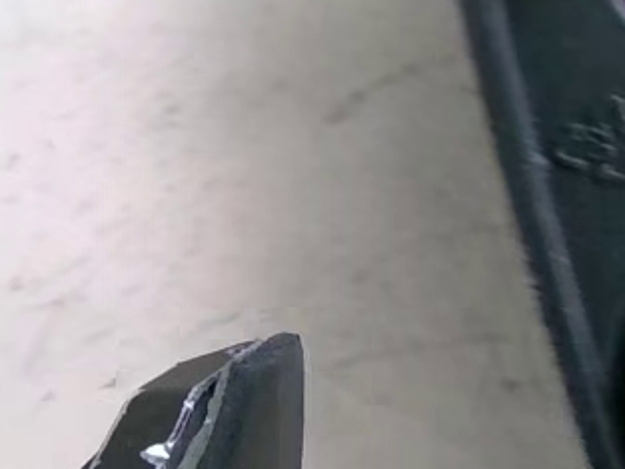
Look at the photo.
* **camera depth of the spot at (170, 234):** 0.157 metres
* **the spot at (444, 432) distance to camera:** 0.135 metres
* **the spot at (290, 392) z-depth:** 0.104 metres
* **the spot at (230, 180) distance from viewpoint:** 0.153 metres
